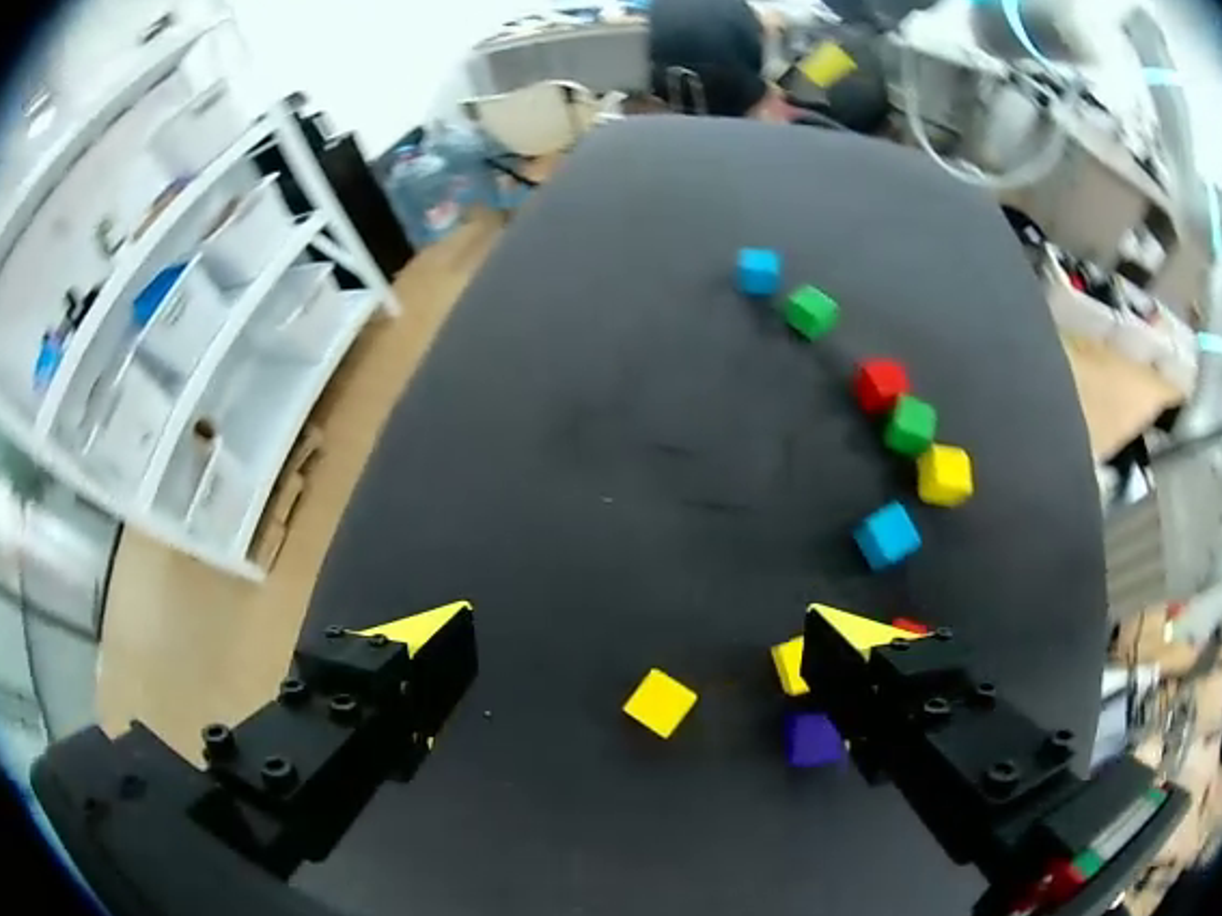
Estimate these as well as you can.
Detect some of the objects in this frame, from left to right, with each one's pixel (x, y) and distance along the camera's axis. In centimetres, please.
1. white shelf: [272, 401], 123.8 cm
2. plastic water bottle: [421, 186], 157.8 cm
3. plastic water bottle: [462, 147], 161.2 cm
4. beige chair: [539, 119], 126.7 cm
5. yellow cube: [658, 701], 22.7 cm
6. blue cube: [757, 268], 37.5 cm
7. yellow cube: [787, 656], 22.8 cm
8. green cube: [809, 311], 34.6 cm
9. purple cube: [813, 740], 20.2 cm
10. red cube: [880, 382], 30.5 cm
11. blue cube: [889, 535], 25.2 cm
12. green cube: [910, 429], 28.3 cm
13. yellow cube: [945, 473], 26.4 cm

